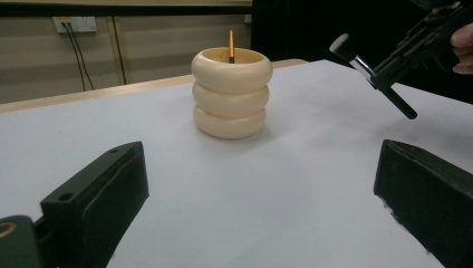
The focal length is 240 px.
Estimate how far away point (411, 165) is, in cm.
6.9
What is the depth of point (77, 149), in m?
0.283
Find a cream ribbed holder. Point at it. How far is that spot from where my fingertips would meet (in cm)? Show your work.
Where the fingertips would meet: pixel (257, 150), depth ≈ 11.4 cm
Cream ribbed holder: pixel (230, 91), depth ≈ 27.8 cm
Forward = object depth - fingertip depth = 27.8 - 11.4 = 16.4 cm
Right of the fingertips ≈ -1.7 cm
Down from the fingertips ≈ -5.7 cm
Distance = √(forward² + right² + down²) = √(16.4² + (-1.7)² + (-5.7)²) = 17.4 cm
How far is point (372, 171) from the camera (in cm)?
28.1
